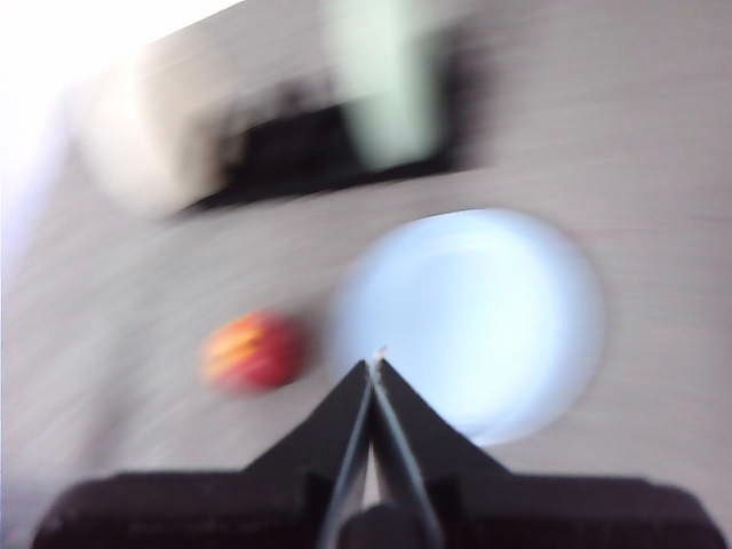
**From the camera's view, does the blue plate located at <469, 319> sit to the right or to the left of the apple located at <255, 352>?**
right

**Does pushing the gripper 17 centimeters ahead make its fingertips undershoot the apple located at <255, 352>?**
yep

